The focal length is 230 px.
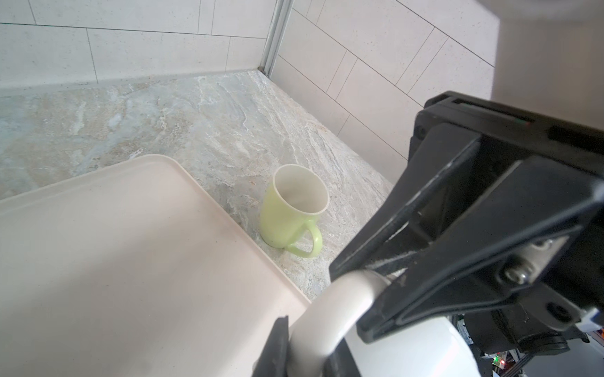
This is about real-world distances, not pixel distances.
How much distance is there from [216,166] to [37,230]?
0.740 ft

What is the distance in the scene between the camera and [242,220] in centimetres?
36.6

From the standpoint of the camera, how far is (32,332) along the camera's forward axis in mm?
199

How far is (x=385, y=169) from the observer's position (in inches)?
28.04

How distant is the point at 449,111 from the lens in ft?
0.370

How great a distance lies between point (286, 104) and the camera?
66.9 cm

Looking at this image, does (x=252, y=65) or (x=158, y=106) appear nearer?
(x=158, y=106)

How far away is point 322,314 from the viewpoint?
7.6 centimetres

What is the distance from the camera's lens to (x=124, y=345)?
0.717 feet

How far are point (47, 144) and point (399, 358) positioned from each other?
45.7 cm

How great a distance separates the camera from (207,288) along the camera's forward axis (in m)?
0.280

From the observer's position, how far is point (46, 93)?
14.37 inches

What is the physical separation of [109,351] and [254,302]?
0.470ft

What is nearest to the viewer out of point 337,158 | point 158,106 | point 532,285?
point 532,285

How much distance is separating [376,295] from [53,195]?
1.224ft

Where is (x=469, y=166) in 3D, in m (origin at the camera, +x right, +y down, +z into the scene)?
(0.071, -0.008, 0.099)

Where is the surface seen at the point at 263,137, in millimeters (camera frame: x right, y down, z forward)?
(-87, -104, 522)

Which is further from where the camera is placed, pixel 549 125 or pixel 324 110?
pixel 324 110

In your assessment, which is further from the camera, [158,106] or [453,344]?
[158,106]

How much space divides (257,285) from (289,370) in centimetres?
25.7

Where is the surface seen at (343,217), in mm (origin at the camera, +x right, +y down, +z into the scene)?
(82, 56, 469)

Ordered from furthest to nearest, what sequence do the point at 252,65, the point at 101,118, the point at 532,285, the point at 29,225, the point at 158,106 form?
1. the point at 252,65
2. the point at 158,106
3. the point at 101,118
4. the point at 29,225
5. the point at 532,285

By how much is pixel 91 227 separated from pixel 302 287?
0.270 m
